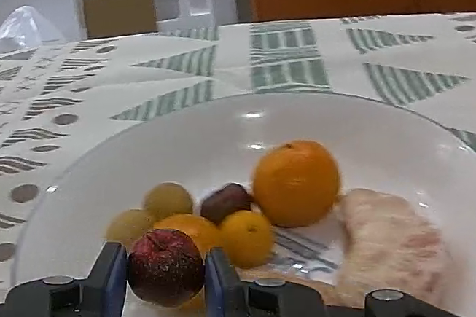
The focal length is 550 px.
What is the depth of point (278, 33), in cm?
48.2
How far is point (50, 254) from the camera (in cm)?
22.7
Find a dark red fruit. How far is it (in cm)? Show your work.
Pixel: (168, 269)
Opposite edges: (166, 229), (166, 306)
Span in the image = 306 - 229 = 77 px
True span ~ 1.9 cm
Distance = focal length * true span / span in the image = 550 * 1.9 / 77 = 13.6 cm
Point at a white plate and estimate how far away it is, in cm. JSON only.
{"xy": [204, 147], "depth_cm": 29.2}
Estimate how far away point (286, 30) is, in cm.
48.4
